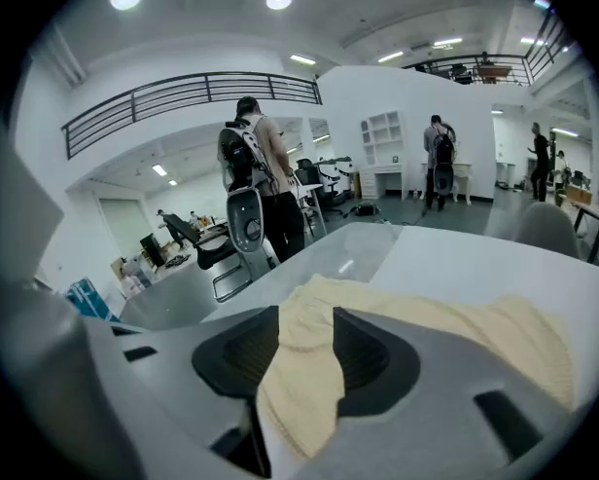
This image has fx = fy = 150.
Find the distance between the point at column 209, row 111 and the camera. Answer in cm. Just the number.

198.4

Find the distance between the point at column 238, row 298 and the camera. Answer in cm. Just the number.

32.0

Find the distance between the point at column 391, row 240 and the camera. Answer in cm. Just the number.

36.1

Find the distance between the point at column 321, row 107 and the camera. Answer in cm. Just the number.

335.8

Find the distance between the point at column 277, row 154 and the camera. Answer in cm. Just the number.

97.1

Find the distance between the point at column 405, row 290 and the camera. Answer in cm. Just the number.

21.8

